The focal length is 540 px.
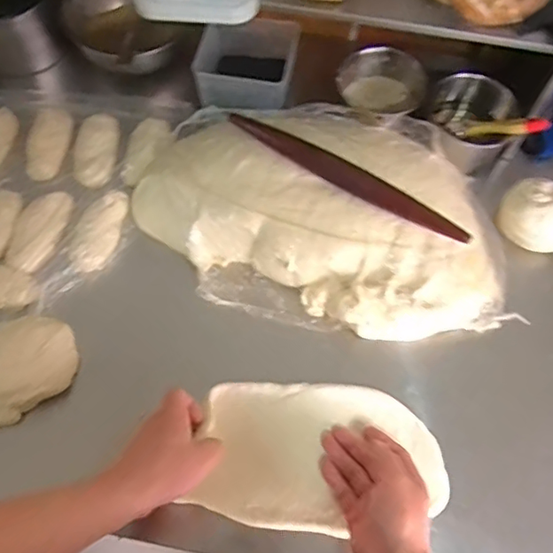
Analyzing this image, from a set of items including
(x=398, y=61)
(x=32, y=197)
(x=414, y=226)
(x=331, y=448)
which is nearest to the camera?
(x=331, y=448)

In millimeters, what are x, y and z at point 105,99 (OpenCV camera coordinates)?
(-270, -278, 858)

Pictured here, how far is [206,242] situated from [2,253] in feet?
0.875

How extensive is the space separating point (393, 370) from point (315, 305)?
8.23 inches

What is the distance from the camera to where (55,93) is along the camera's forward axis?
36.95 inches

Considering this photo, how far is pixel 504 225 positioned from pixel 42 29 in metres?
0.744

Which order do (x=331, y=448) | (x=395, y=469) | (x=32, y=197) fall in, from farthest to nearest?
(x=32, y=197)
(x=331, y=448)
(x=395, y=469)

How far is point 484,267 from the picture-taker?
698 mm

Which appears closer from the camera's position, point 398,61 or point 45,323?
point 45,323

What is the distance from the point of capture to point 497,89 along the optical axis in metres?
0.744

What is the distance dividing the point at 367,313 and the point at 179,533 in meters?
0.335

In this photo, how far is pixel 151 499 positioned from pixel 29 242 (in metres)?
0.394

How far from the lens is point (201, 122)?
2.582 feet

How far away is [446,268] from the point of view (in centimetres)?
66.0

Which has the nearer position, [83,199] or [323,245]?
[323,245]

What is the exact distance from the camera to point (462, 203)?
2.316ft

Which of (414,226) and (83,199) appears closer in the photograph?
(414,226)

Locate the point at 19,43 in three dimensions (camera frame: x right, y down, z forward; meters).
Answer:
(-0.393, -0.356, 0.835)

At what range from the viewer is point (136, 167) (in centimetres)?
76.8

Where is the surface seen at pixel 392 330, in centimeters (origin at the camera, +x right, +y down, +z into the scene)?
(14.1, 6.5, 66.5)

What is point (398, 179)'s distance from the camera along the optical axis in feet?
2.271

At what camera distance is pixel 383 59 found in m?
0.818

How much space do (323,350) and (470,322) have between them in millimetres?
217
